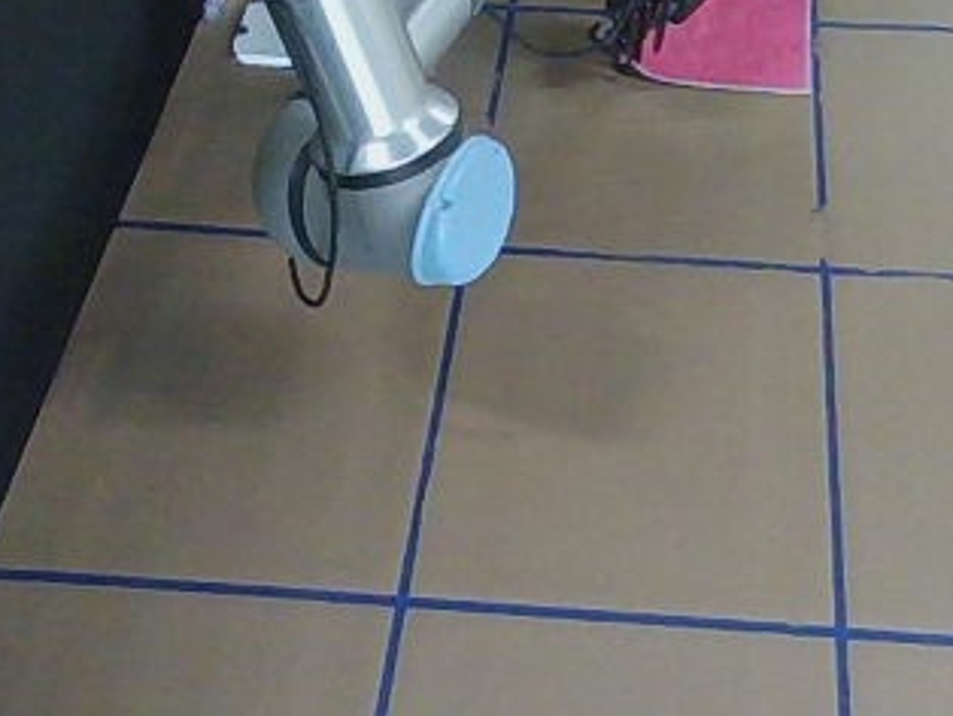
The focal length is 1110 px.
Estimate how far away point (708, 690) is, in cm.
97.9
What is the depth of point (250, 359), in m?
1.16
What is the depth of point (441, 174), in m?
0.81
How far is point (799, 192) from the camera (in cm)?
130.1
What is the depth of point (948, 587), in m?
1.03
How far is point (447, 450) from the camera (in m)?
1.11
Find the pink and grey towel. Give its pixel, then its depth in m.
(751, 28), 1.448 m
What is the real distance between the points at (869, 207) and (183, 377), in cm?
77.6
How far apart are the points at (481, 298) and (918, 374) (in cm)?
47.1
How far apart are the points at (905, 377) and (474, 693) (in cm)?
53.1
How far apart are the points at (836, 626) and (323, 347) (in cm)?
59.0
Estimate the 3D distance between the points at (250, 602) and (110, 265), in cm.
44.0
